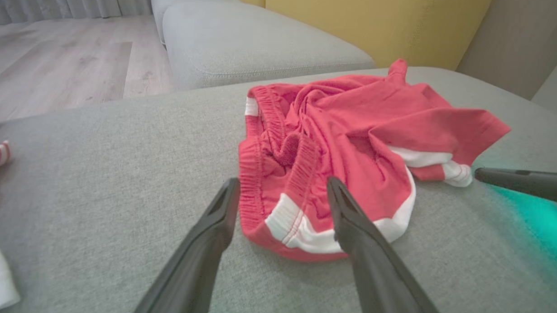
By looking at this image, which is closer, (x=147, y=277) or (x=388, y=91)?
(x=147, y=277)

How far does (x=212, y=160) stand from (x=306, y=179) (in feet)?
0.303

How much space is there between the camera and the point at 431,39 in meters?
0.637

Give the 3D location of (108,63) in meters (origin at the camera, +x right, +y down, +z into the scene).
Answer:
(-1.122, -0.614, 1.460)

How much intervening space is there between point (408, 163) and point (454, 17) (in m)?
0.718

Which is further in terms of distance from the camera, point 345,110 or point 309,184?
point 345,110

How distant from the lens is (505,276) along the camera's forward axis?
137 millimetres

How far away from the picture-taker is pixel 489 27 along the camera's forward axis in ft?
2.213

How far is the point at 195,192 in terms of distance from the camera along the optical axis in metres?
0.166

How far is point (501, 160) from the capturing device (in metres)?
0.230

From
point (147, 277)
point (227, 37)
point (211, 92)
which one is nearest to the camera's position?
point (147, 277)

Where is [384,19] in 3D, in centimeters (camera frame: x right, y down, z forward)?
(32.9, -42.8, 68.7)

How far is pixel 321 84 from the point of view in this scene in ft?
0.739

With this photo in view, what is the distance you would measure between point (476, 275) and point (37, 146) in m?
0.378

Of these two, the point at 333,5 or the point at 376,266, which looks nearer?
the point at 376,266

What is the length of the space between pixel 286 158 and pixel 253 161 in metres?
0.027

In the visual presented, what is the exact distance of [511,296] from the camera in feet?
0.419

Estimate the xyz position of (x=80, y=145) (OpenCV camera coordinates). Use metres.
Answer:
(-0.186, -0.010, 0.205)

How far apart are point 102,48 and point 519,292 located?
7.791 feet

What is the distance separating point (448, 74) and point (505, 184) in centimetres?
43.6

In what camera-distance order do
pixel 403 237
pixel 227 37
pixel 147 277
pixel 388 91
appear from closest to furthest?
pixel 147 277 → pixel 403 237 → pixel 388 91 → pixel 227 37

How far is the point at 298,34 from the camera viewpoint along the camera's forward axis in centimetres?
71.5

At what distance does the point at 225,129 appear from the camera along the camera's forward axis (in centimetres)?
23.3
